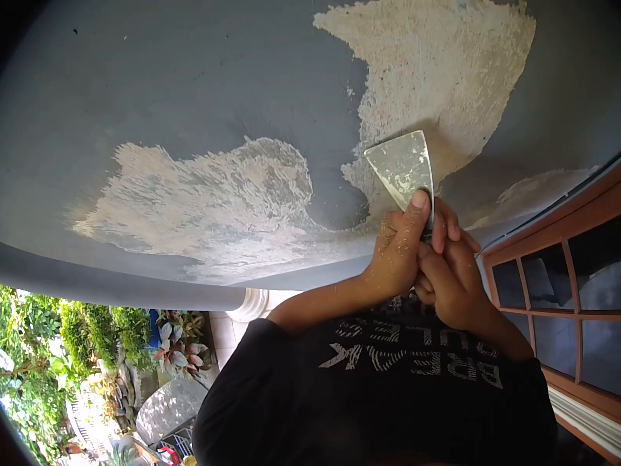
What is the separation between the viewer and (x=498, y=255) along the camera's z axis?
1.010 m

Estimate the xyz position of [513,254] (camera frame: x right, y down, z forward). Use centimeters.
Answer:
(98.8, 9.6, 85.1)

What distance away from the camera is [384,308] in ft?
1.427

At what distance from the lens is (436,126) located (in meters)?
0.180

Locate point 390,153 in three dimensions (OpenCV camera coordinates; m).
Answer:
(0.069, -0.070, 0.190)

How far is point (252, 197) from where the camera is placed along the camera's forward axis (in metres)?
0.265

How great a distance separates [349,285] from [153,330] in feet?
6.557

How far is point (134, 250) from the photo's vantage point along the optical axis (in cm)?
32.8

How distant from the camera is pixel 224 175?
212mm

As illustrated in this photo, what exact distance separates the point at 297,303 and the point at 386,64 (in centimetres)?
30.9

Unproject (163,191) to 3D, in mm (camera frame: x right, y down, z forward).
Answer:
(-151, -43, 209)

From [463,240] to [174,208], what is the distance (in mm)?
312

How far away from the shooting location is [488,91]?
0.426 feet

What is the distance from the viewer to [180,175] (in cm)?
19.2

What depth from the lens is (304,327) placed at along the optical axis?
0.309 m

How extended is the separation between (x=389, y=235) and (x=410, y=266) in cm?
3.4
